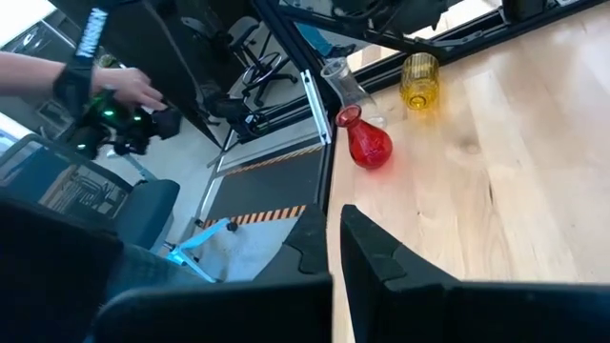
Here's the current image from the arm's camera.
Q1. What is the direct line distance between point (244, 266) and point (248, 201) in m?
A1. 0.49 m.

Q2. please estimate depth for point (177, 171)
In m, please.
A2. 3.14 m.

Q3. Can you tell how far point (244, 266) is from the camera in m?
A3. 1.74 m.

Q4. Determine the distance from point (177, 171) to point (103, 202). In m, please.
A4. 1.33 m.

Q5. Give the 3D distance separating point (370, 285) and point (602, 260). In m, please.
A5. 0.34 m.

